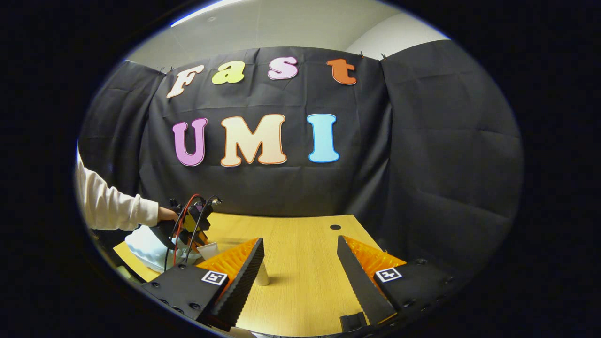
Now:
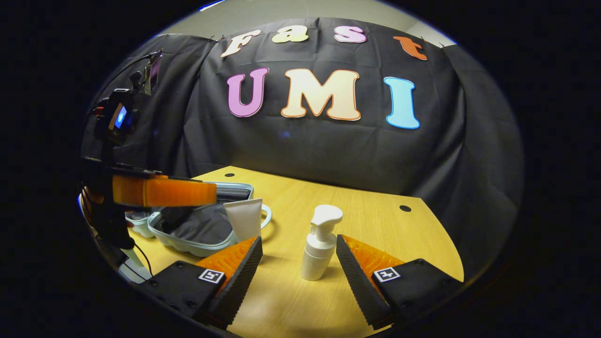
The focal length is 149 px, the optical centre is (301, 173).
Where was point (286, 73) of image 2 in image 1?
[222, 122]
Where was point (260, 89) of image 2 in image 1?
[201, 140]
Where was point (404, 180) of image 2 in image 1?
[333, 202]
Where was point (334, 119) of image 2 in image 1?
[264, 165]
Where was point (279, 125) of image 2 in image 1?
[221, 173]
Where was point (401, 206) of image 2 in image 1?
[331, 226]
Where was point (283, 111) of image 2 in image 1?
[222, 162]
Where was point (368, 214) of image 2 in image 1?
[302, 238]
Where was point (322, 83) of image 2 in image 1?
[252, 131]
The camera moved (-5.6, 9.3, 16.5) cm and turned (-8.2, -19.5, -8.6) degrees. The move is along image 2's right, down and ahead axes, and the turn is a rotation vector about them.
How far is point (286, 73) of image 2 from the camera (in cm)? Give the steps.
Match in image 1: (222, 122)
Lens distortion: too large to triangulate
Depth by eye ≈ 60.5 cm
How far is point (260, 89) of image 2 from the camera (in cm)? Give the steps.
Match in image 1: (201, 140)
Lens distortion: too large to triangulate
Depth by eye ≈ 62.9 cm
